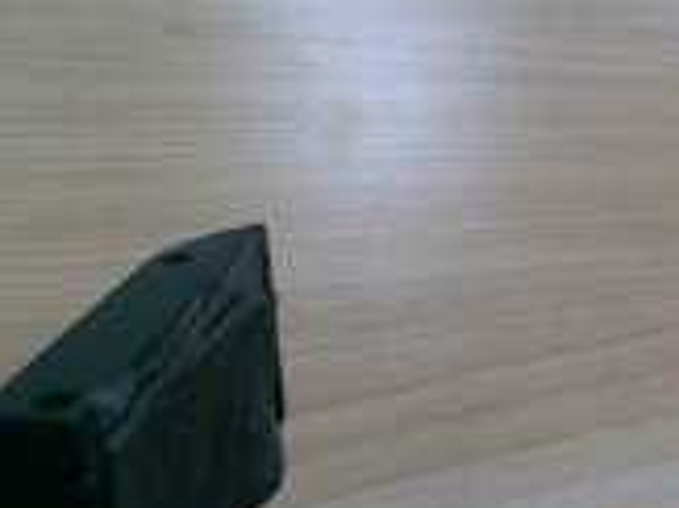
Could you estimate how far the spot at pixel (635, 281) is from the camera, in cm? No need to be exact. Leave out the unit. -> 17
Could you estimate how far the spot at pixel (526, 443) is from the camera, in cm? No need to be exact. Leave out the unit. -> 14
Could you estimate how far the spot at pixel (422, 27) is from the camera, in cm? No need to be exact. Leave out the unit. -> 22
Could you estimate how far the spot at pixel (114, 47) is from the camera, in cm? No need to be exact. Leave out the unit. -> 20
